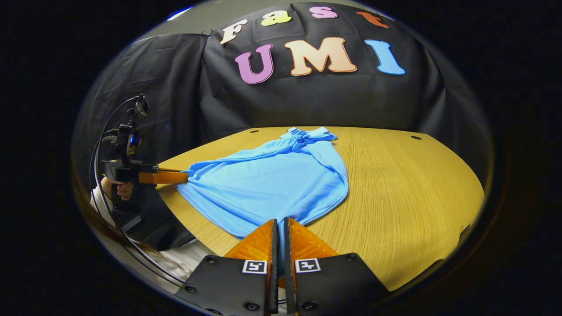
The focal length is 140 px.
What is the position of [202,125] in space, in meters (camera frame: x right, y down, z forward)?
(-0.633, -0.329, 0.967)

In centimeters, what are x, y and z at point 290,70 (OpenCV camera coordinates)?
(4.8, -58.7, 63.5)

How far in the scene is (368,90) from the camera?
1.718 feet

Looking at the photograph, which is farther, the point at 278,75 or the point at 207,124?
the point at 207,124

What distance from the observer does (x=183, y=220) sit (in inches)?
6.70

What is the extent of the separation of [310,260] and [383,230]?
0.118 meters

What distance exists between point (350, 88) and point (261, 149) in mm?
582

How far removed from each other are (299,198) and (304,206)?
0.026m

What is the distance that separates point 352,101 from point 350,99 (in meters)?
0.016

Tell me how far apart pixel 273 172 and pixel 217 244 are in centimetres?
19.4

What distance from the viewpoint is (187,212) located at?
0.190 m

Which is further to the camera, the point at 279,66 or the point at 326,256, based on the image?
the point at 279,66

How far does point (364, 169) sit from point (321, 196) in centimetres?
13.1

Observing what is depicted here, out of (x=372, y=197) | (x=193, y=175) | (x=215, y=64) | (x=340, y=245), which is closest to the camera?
(x=340, y=245)

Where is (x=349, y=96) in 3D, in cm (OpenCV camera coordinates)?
(34.7, -38.2, 58.9)

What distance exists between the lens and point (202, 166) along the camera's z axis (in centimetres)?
34.7

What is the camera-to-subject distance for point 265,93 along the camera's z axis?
76.4 centimetres

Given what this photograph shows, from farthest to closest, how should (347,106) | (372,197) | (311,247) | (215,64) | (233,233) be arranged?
1. (215,64)
2. (347,106)
3. (372,197)
4. (233,233)
5. (311,247)

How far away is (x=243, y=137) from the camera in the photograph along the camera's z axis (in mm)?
685

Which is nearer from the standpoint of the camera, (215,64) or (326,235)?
(326,235)

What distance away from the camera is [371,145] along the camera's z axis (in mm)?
368

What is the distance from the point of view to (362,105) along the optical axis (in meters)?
0.586

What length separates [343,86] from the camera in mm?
576
